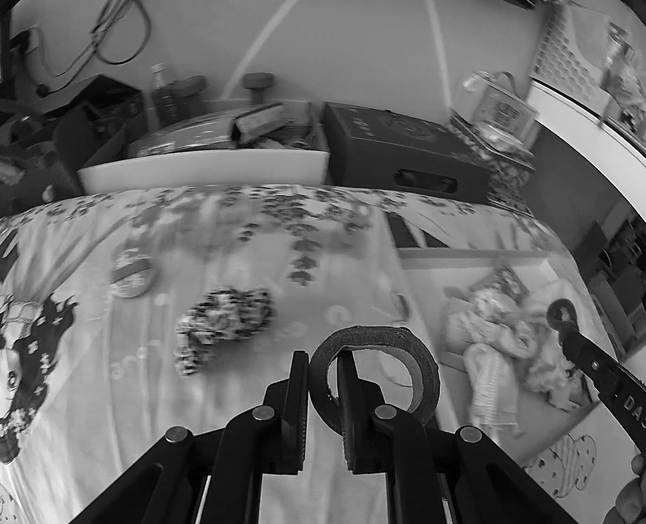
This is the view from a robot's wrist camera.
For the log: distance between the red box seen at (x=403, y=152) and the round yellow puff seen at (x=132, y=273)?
17.5 in
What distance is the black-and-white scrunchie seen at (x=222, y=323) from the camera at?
6.8 in
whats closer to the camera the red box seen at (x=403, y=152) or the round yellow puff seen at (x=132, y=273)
The round yellow puff
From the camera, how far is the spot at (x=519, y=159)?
21.6 in
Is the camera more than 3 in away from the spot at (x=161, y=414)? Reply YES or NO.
YES
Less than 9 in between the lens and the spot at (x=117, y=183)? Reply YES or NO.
NO
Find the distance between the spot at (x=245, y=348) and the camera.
8.3 in
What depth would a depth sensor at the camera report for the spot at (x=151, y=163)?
13.3 in
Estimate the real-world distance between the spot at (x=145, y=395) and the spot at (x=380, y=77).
29.0 in
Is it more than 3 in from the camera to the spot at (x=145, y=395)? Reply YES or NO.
YES
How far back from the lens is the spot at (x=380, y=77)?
22.3 in
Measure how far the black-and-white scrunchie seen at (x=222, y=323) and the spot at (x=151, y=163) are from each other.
12.3 in
